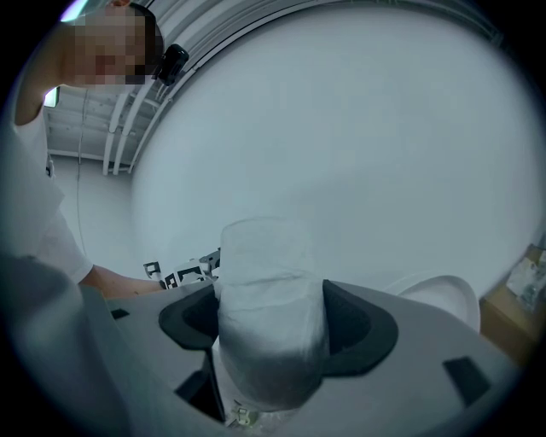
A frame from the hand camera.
Prompt: From the camera, how far is the spot at x=212, y=113?
Response: 537 millimeters.

Prompt: Say whether the spot at x=233, y=304 is located less than 100 millimeters from the camera that shot this.
Response: Yes.

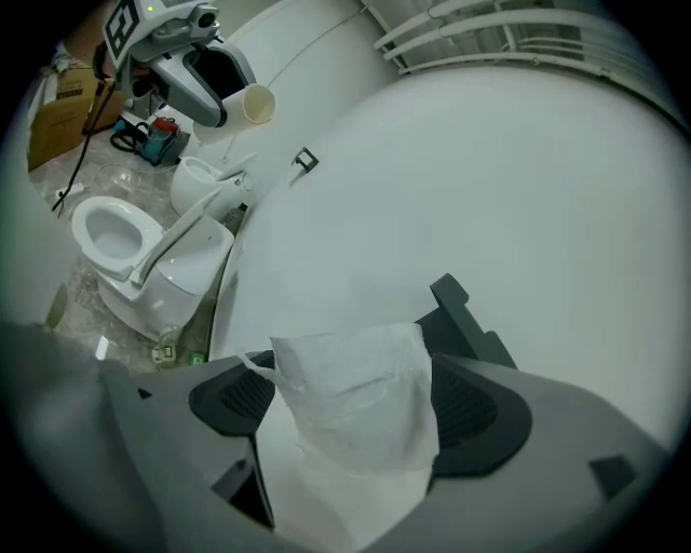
Prompt: From the camera, how far is the spot at x=478, y=244?
Response: 202 millimeters.

Prompt: Say whether the spot at x=211, y=286 is located less than 2000 millimeters from the camera that shot this.
Response: Yes.

